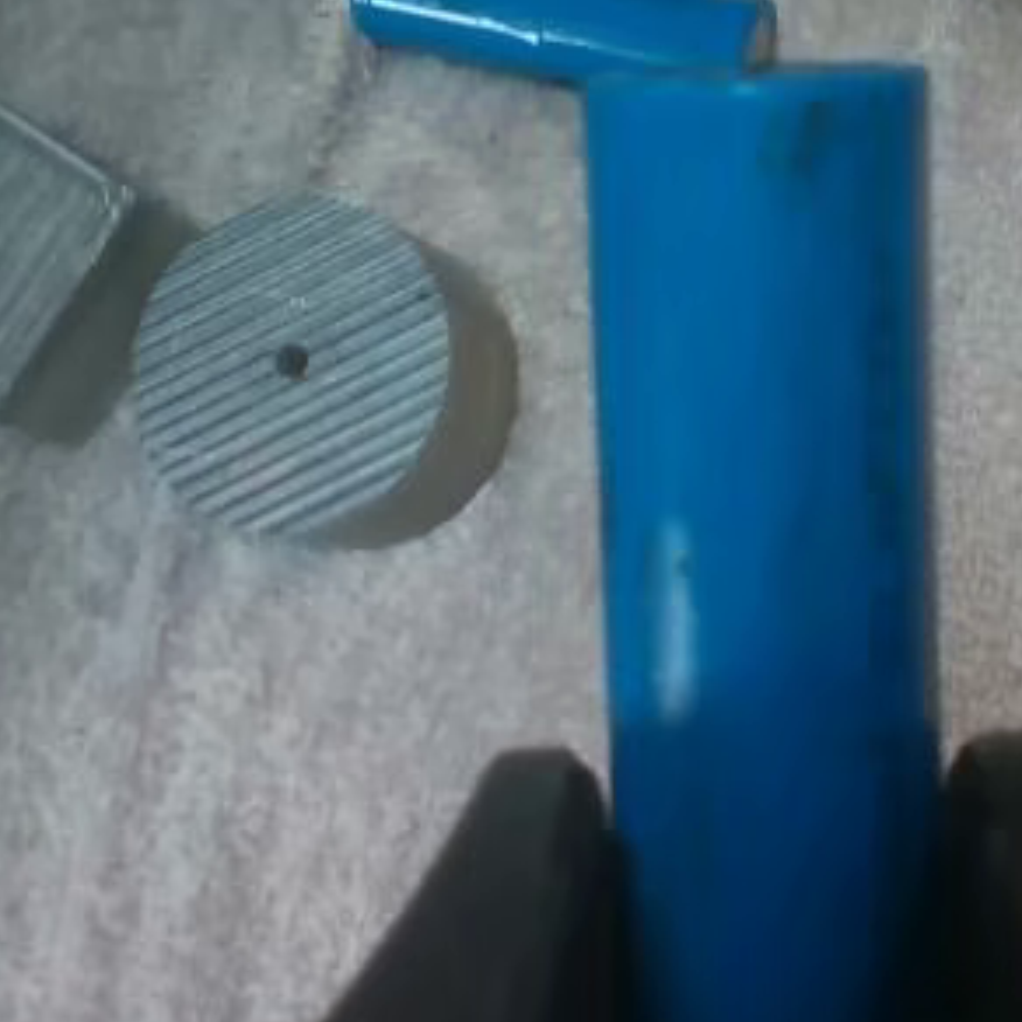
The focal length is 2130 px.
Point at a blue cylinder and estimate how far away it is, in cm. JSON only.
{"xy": [757, 204], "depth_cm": 8.8}
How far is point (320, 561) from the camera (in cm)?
32.4
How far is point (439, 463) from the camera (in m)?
0.30
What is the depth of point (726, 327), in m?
0.09
